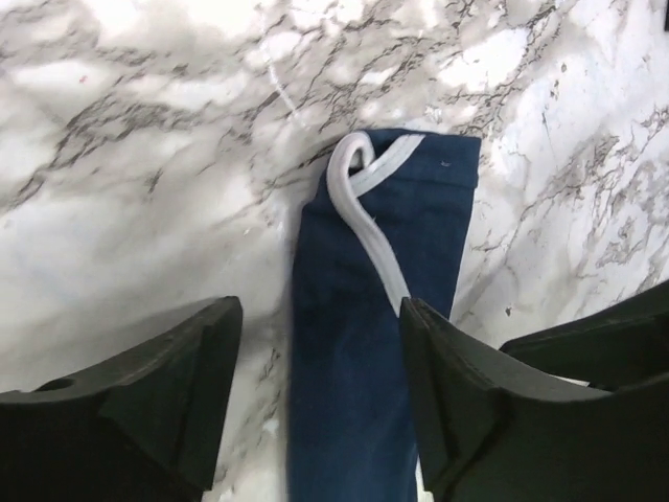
* **fingertip-to-navy cloth at (351, 441) distance:** 7.7 centimeters
